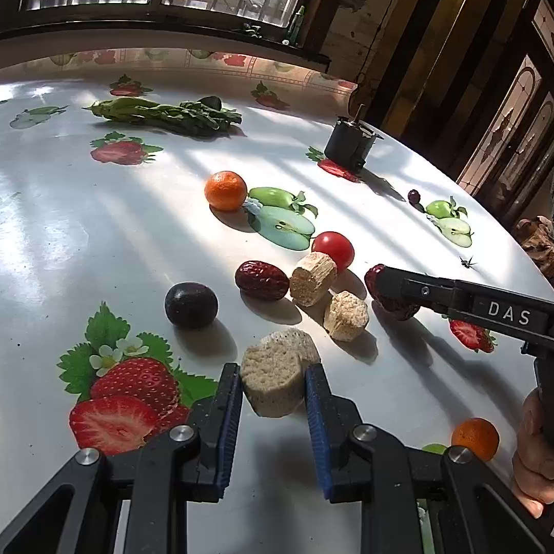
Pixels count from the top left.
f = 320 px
Input: Ignore everything else; how wide is the pale round chunk at <347, 315>?
(1) 2.6 cm
(2) 1.3 cm
Output: 1
Input: I want to know how far the small orange at <475, 433> is from the camera.
(1) 14.3 cm
(2) 28.9 cm
(3) 58.5 cm
Output: 1
Input: I'd like the distance from the camera to the pale round chunk at <347, 315>.
(1) 18.4 cm
(2) 8.9 cm
Output: 1
